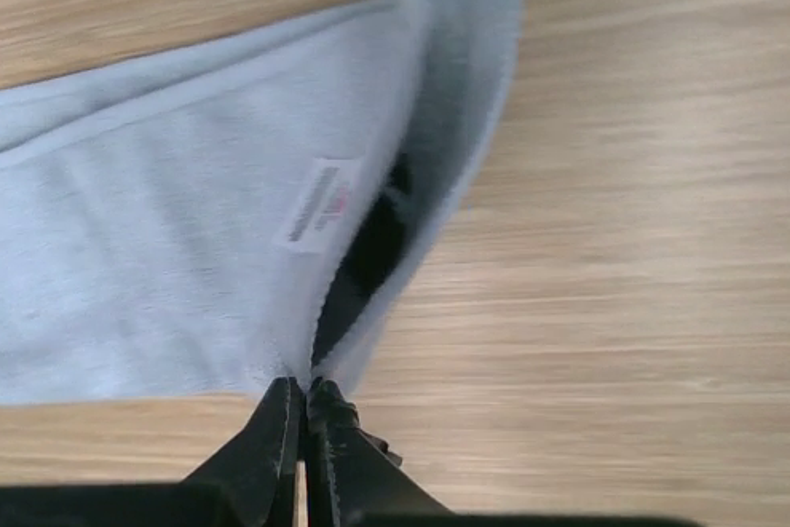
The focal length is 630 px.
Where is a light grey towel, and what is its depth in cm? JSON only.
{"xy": [134, 227], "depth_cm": 24.9}
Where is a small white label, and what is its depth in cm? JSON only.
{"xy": [326, 190], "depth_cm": 22.2}
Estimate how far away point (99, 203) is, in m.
0.25
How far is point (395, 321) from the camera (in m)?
0.24
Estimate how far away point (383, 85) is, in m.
0.20
